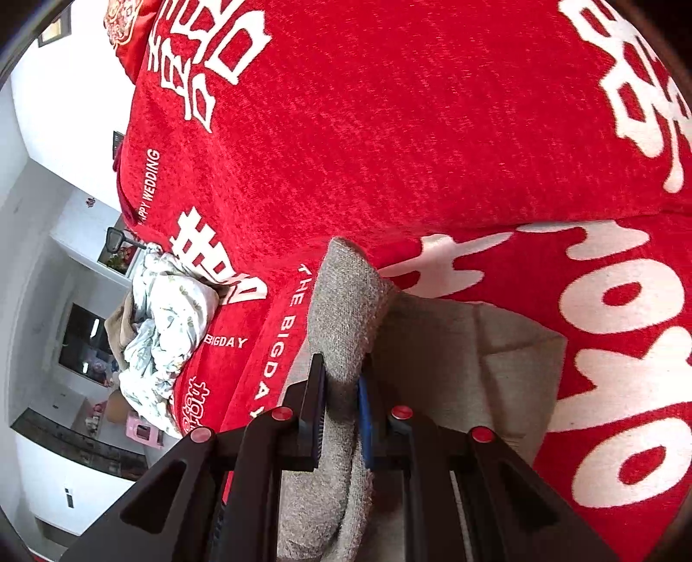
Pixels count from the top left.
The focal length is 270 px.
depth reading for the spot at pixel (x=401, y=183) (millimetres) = 214
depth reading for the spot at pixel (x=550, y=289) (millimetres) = 178
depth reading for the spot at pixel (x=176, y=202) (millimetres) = 541
